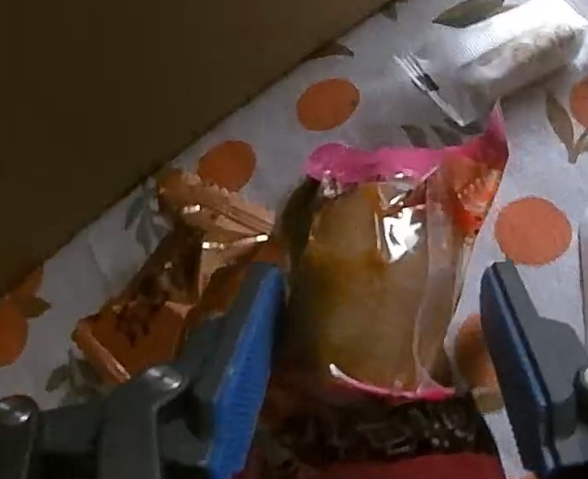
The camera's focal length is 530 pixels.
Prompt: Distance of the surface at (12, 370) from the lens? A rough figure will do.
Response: The depth is 16 centimetres.

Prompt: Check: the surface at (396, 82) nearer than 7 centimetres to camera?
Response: No.

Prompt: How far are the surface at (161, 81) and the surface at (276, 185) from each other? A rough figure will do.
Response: I get 5 centimetres.

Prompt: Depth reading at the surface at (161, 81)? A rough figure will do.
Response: Depth: 15 centimetres.

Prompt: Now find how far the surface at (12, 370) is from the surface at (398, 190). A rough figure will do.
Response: About 14 centimetres apart.

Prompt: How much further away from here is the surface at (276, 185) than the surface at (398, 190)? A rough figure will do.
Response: The surface at (276, 185) is 5 centimetres farther back.

